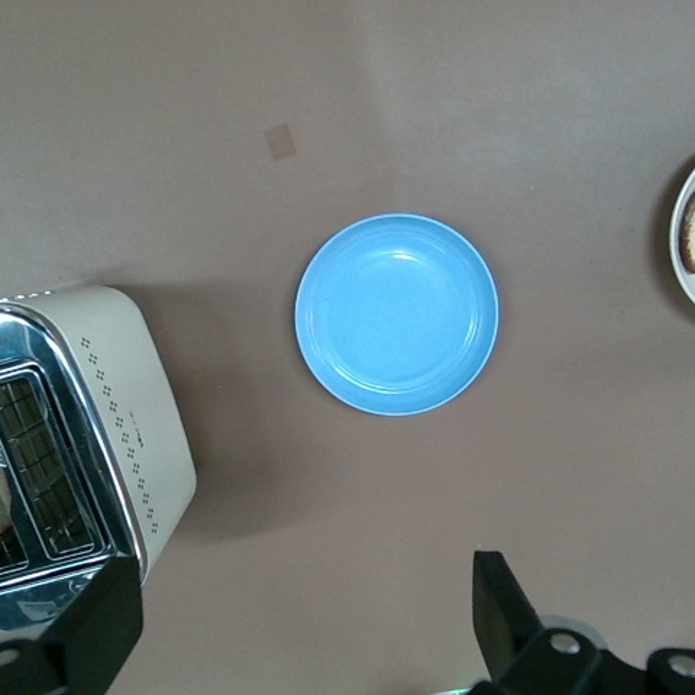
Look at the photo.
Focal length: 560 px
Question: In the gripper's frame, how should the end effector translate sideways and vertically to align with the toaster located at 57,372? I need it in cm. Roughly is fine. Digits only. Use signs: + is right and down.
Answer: (-19, -3)

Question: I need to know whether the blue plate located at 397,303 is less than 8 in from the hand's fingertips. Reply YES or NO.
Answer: NO.

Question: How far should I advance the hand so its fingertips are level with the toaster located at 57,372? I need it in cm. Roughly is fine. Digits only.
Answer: 23

